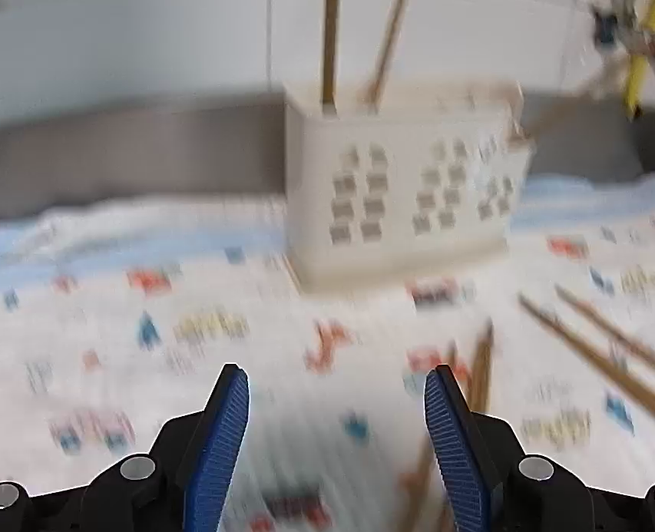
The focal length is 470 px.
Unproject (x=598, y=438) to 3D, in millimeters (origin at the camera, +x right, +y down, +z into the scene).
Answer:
(170, 110, 248)

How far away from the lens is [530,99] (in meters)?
0.45

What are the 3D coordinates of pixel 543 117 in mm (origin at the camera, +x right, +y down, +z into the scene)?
(236, -162, 463)

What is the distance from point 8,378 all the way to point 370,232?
0.28 meters

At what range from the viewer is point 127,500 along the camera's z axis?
0.07 metres

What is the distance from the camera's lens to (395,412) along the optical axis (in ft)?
0.89

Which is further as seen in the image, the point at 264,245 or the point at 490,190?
the point at 264,245

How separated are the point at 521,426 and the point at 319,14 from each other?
0.36m

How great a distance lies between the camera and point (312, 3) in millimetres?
362

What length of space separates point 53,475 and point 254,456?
0.388 ft

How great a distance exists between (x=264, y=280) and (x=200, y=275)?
5.2 cm

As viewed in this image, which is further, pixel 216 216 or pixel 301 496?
pixel 216 216

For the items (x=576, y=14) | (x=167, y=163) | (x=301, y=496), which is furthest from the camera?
(x=576, y=14)

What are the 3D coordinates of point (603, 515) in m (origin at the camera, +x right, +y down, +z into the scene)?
(0.048, 0.044, 0.064)

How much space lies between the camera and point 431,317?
0.34 meters

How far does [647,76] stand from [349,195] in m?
0.50

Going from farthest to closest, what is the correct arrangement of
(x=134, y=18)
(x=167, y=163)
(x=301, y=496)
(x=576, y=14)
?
(x=576, y=14) > (x=167, y=163) > (x=134, y=18) > (x=301, y=496)

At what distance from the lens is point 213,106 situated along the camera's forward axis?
1.211 ft

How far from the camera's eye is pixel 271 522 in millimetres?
211

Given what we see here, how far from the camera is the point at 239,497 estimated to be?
8.72 inches

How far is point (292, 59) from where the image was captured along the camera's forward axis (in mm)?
390

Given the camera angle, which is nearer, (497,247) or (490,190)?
(490,190)

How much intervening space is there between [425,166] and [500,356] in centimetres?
14.0
